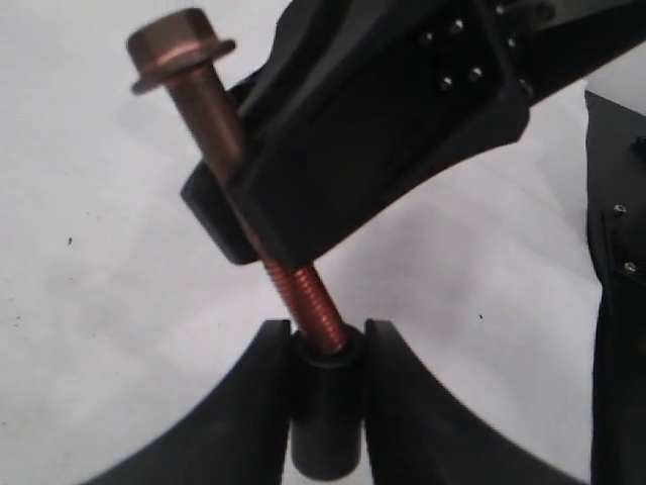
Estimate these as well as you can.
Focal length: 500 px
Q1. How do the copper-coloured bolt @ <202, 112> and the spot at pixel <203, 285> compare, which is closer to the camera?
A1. copper-coloured bolt @ <202, 112>

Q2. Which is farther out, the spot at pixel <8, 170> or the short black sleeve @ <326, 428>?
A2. spot at pixel <8, 170>

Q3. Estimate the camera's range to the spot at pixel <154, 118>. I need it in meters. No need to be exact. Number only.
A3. 0.34

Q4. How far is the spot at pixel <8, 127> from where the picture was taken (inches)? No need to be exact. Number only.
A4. 11

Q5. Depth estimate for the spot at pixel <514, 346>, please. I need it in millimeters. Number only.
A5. 287

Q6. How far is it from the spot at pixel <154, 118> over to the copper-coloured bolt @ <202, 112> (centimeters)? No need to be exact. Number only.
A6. 26

